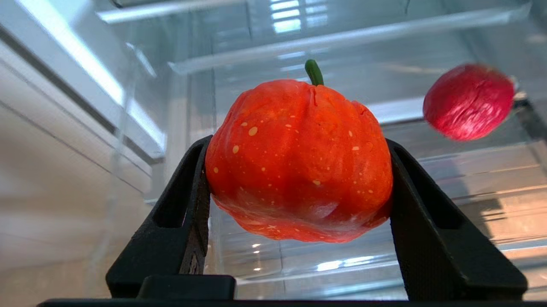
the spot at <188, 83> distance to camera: 35.9 cm
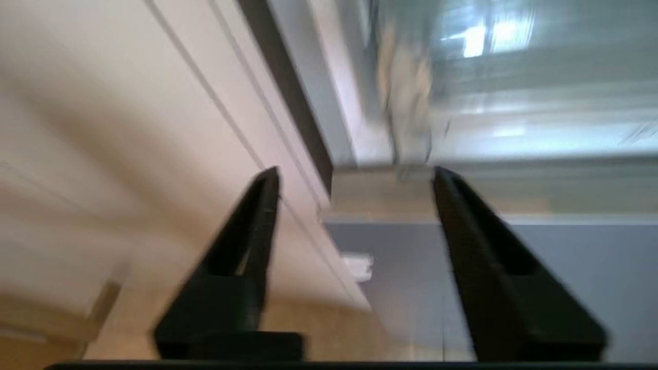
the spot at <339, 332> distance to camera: 101.4 cm
